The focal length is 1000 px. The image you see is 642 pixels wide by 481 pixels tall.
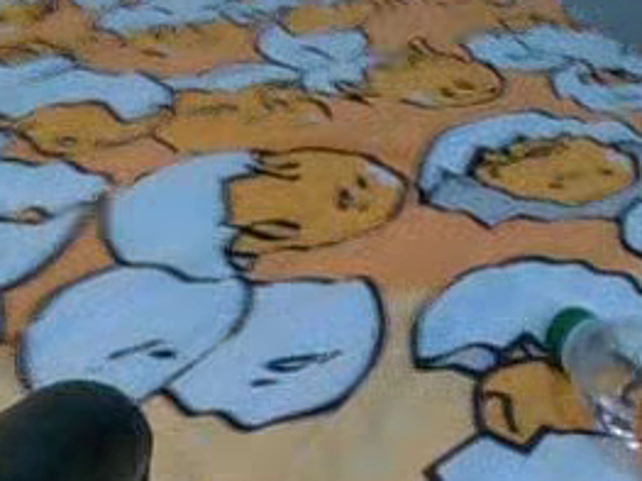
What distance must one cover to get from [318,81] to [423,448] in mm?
501

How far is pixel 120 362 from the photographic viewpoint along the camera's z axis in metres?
0.46

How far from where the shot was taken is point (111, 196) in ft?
2.07

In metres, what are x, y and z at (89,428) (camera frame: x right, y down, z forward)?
(-0.021, 0.017, 0.092)

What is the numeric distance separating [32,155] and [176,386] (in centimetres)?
31.8

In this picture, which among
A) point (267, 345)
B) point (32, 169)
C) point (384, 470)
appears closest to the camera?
point (384, 470)

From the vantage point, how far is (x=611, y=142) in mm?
710

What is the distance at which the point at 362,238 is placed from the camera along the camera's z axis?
579mm

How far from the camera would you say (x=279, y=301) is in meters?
0.51

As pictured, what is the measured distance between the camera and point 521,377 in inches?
17.36

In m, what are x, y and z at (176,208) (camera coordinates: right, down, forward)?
(-0.086, -0.018, 0.612)

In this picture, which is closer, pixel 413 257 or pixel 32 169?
pixel 413 257

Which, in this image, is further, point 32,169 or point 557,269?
point 32,169

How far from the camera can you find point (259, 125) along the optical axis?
74.6 centimetres

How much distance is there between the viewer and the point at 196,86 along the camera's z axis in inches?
32.97

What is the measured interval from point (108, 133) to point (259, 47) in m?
0.24

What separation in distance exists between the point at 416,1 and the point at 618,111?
14.86 inches

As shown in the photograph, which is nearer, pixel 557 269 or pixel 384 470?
pixel 384 470

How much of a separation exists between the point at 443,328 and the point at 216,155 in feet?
0.87

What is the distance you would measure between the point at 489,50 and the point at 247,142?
12.01 inches

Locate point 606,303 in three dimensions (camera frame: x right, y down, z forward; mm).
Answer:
(145, 32, 499)

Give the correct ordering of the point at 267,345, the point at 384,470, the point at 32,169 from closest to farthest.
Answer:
the point at 384,470 < the point at 267,345 < the point at 32,169

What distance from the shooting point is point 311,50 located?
0.93 m
